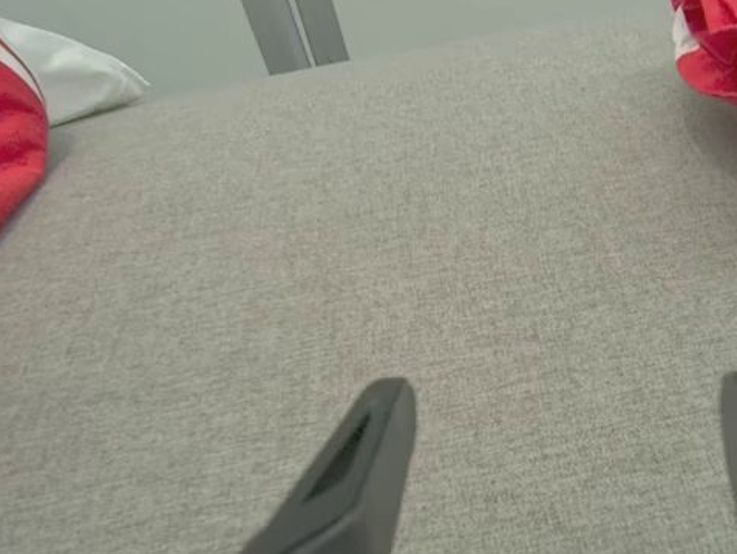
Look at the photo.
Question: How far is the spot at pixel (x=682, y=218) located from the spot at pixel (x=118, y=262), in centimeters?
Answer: 19cm

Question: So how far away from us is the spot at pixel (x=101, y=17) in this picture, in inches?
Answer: 28in

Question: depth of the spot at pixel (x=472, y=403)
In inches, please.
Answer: 8in

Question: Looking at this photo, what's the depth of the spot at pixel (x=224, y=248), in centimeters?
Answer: 27cm

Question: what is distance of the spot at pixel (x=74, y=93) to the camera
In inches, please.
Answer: 17in

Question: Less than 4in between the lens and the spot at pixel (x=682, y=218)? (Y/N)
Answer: N

